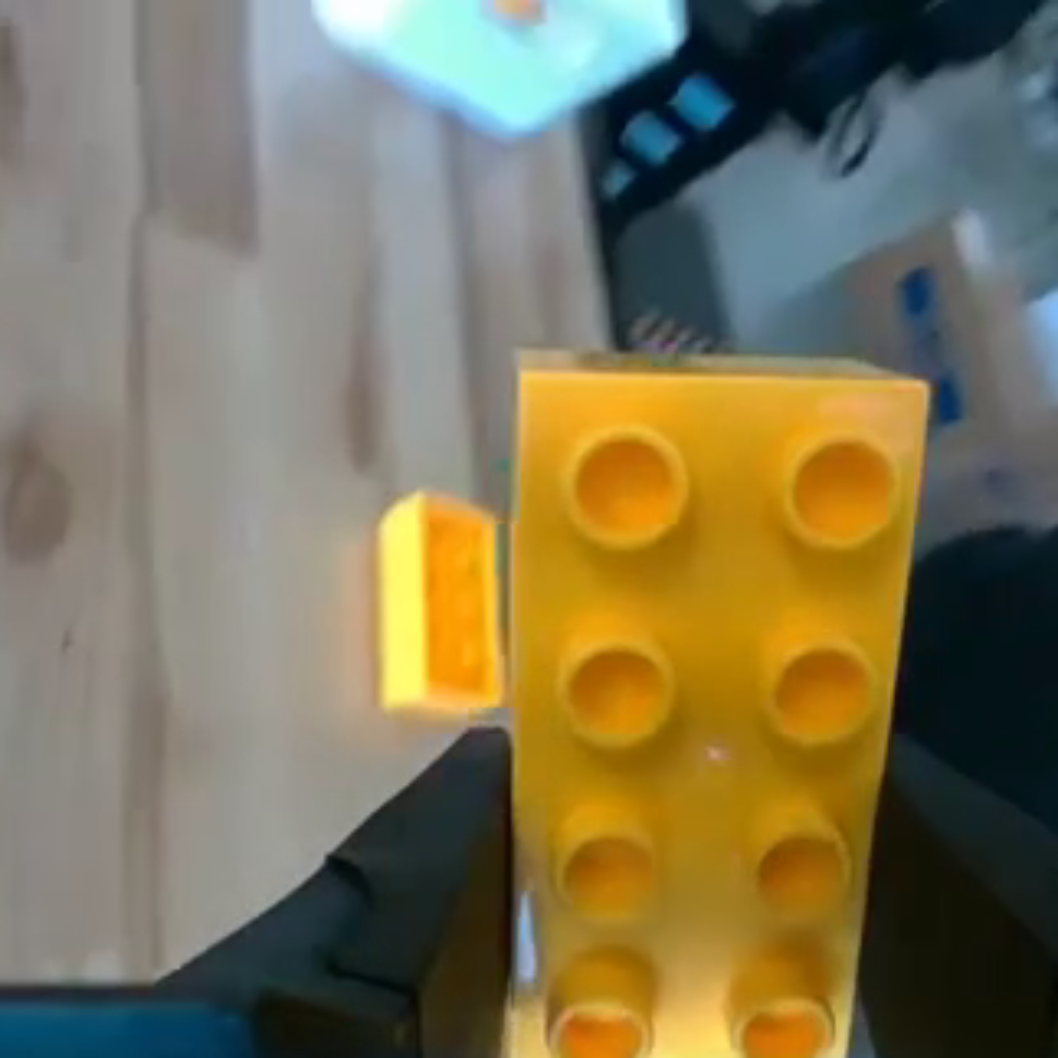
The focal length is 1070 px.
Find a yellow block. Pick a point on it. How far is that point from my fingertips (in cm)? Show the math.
Where the fingertips would meet: at (678, 785), depth ≈ 11.0 cm
Yellow block: at (715, 470), depth ≈ 8.3 cm
Ahead = object depth - fingertip depth = 8.3 - 11.0 = -2.7 cm
Right of the fingertips ≈ 0.0 cm
Down from the fingertips ≈ -2.9 cm
Total distance = √(ahead² + right² + down²) = √((-2.7)² + 0.0² + (-2.9)²) = 4.0 cm
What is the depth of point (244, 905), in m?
0.274
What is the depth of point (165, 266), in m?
0.314
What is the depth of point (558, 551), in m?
0.084
